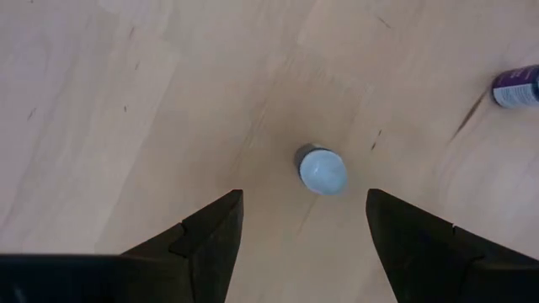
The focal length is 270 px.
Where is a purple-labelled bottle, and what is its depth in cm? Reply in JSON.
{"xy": [515, 87], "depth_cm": 12.7}
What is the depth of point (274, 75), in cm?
13.4
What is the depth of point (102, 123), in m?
0.132
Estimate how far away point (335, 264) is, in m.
0.148
